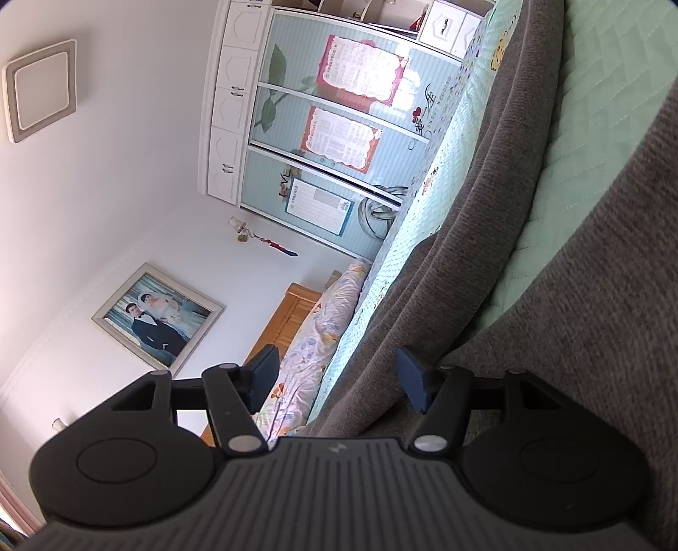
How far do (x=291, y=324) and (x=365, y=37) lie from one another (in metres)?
2.222

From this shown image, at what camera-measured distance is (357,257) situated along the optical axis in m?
3.157

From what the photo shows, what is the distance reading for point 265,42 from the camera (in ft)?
6.628

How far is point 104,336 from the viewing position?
1821mm

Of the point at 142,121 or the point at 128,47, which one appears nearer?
the point at 128,47

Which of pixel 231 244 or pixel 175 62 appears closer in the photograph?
pixel 175 62

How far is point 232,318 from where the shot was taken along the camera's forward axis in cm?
233.2

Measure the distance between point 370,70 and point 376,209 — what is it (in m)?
1.233

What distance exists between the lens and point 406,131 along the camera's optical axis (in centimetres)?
224.0

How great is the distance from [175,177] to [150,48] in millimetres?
1366

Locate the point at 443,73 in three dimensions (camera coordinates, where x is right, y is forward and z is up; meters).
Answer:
(0.725, 1.843, 1.472)

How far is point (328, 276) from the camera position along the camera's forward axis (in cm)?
292.6

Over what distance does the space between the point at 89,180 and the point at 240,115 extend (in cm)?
148.4

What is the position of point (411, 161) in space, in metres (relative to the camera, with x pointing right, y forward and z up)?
(0.563, 2.410, 0.954)

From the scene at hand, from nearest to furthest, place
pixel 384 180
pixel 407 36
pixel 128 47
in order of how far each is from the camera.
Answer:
1. pixel 128 47
2. pixel 407 36
3. pixel 384 180

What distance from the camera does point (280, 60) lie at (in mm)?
2121

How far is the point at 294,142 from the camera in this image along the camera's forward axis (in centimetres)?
263.0
